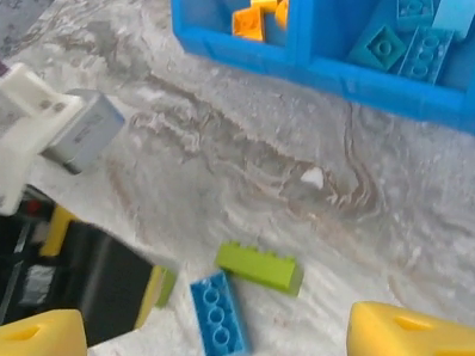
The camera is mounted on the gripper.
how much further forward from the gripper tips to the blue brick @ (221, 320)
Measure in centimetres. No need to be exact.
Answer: About 20 cm.
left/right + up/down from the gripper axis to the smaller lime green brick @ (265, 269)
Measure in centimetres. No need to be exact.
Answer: Shift 4 cm to the right and 16 cm down.
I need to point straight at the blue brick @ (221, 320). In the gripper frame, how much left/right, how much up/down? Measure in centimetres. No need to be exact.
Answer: The alignment correction needed for the blue brick @ (221, 320) in the end effector's frame is 1 cm to the right and 20 cm down.
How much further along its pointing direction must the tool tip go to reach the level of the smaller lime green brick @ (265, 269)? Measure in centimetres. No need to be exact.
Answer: Roughly 21 cm ahead of the tips.
